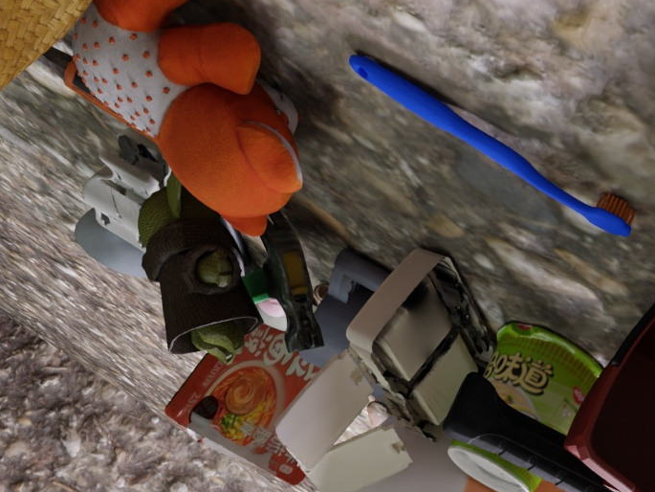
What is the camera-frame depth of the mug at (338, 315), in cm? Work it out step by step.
Opposite edges: (367, 255), (308, 363)
Physical size parallel to the image plane ≈ 10.6 cm
Apparent size = sqrt((367 - 308)^2 + (363 - 255)^2) = 123 px
Focal length ≈ 880 px
Distance from the camera = focal length * physical size / apparent size = 880 * 10.6 / 123 = 75.8 cm
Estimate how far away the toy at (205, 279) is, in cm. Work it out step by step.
Opposite edges: (170, 174), (229, 360)
Physical size parallel to the image plane ≈ 16.2 cm
Apparent size = sqrt((229 - 170)^2 + (360 - 174)^2) = 195 px
Distance from the camera = focal length * physical size / apparent size = 880 * 16.2 / 195 = 73.1 cm
